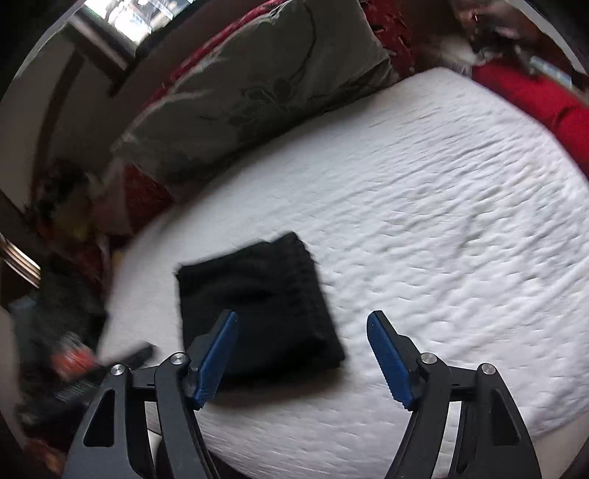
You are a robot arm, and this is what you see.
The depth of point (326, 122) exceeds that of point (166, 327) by 2 inches.
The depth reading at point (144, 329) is 15 inches.
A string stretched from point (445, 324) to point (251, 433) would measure 9 inches.
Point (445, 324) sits 6 inches from the camera.
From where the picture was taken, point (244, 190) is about 16 inches away.
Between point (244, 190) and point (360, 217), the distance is 9 inches.
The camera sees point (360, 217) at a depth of 10 inches.
